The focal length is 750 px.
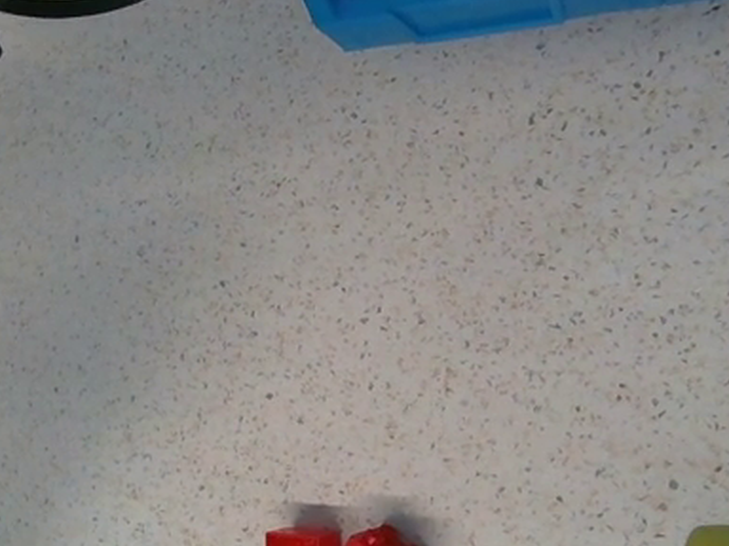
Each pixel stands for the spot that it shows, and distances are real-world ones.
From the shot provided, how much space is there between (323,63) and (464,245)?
0.459 ft

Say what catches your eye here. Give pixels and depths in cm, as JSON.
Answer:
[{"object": "tabletop", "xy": [542, 302], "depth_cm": 35.0}]

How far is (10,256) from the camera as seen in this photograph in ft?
1.752

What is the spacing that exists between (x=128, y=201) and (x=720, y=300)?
0.351 metres

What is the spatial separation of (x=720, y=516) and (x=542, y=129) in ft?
0.603

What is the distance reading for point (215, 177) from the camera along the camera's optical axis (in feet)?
1.482

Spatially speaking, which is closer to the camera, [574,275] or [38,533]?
[574,275]

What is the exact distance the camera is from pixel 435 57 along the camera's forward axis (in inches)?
15.52

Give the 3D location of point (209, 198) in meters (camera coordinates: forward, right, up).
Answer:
(0.452, -0.095, 0.046)

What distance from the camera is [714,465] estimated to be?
0.308m

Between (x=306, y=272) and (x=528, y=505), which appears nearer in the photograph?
(x=528, y=505)

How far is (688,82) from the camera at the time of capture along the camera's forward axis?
1.101 ft

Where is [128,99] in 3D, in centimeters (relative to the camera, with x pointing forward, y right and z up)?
(49.9, -16.2, 11.9)

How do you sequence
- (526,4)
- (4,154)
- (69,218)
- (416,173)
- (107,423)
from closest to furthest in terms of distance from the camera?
(526,4)
(416,173)
(107,423)
(69,218)
(4,154)

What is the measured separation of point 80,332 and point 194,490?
142 mm

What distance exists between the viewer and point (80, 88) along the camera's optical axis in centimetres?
52.5

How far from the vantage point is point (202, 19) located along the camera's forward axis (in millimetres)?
478

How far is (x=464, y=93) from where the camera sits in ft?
1.258
